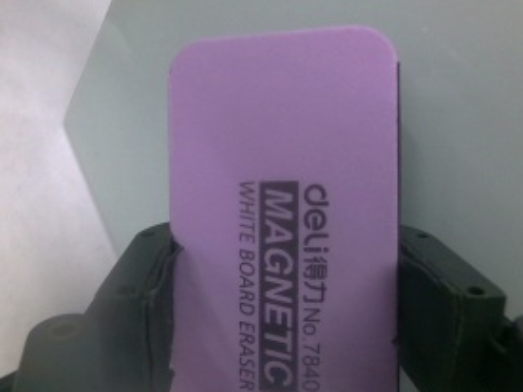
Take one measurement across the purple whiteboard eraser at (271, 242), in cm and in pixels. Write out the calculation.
True size ≈ 4.6 cm
Edges: (180, 243), (397, 241)
Size in the image = √((397 - 180)² + (243 - 241)²) = 217 px
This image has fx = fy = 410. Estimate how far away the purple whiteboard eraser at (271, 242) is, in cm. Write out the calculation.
Distance from the camera = focal length · true size / size in the image = 410 · 4.6 / 217 = 8.7 cm
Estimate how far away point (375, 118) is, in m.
0.08
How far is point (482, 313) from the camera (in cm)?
6.9
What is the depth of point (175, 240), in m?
0.09
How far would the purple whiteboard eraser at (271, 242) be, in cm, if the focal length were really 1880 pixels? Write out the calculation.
Distance from the camera = focal length · true size / size in the image = 1880 · 4.6 / 217 = 39.9 cm
